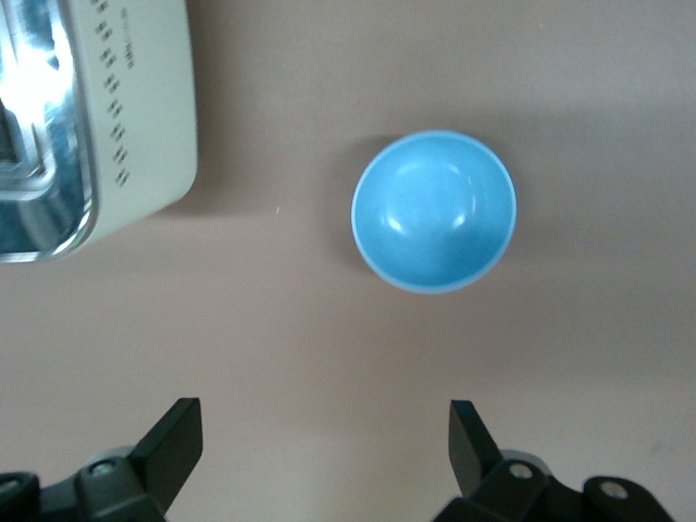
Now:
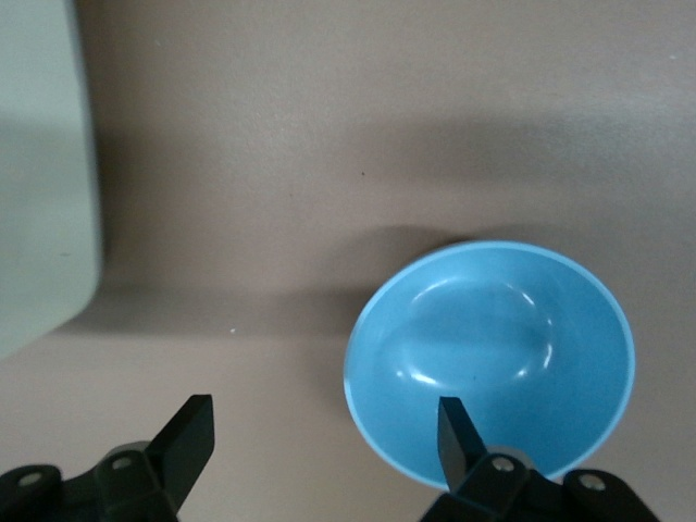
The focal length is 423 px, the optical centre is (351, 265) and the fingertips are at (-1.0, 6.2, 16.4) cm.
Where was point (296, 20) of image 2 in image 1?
[317, 7]
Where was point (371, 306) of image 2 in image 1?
[364, 176]
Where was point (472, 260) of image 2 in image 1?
[424, 145]
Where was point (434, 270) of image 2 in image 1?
[402, 154]
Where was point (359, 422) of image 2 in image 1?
[361, 247]
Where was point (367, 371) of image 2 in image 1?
[364, 219]
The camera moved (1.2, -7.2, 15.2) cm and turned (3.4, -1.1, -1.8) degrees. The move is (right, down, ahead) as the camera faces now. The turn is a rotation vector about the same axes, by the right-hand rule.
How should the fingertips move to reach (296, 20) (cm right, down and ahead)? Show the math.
Same point in image 1: (317, 7)
Lens distortion: small
Corrected for the turn = (317, 7) rotated by (-3.4, 1.1, 1.8) degrees = (334, 40)
Shift in x = 334 - 296 = 38 px
Pixels from centre = 334 - 351 = -17 px
Depth = (focal length × move right - pixels from centre × move ahead) / shift = (423 × 1.2 - (-17) × 15.2) / 38 = (507.6 - (-258.4)) / 38 = 766 / 38 = 20.2 cm
Right of the camera ≈ -2.7 cm
Down from the camera ≈ -11.9 cm
From the fingertips = (right, down, depth) - fingertips = (-2.7, -11.9, 20.2) - (-1.0, 6.2, 16.4) = (-1.7, -18.1, 3.8) cm
Between the fingers? no
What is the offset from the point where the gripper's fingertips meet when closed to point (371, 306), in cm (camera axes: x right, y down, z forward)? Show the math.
Same point in image 1: (364, 176)
Lens distortion: small
Corrected for the turn = (364, 176) rotated by (-3.4, 1.1, 1.8) degrees = (374, 202)
Shift in y = 202 - 306 = -104 px
Pixels from centre = 202 - 265 = -63 px
Depth = (focal length × move down - pixels from centre × move ahead) / shift = (423 × (-7.2) - (-63) × 15.2) / (-104) = (-3045.6 - (-957.6)) / (-104) = -2088 / (-104) = 20.1 cm
Right of the camera = (x - centre x) × depth / focal length = (371 - 351) × 20.1 / 423 = 1.0 cm
Down from the camera = (y - centre y) × depth / focal length = (306 - 265) × 20.1 / 423 = 1.9 cm
From the fingertips = (right, down, depth) - fingertips = (1.0, 1.9, 20.1) - (-1.0, 6.2, 16.4) = (2.0, -4.3, 3.7) cm
Between the fingers? no
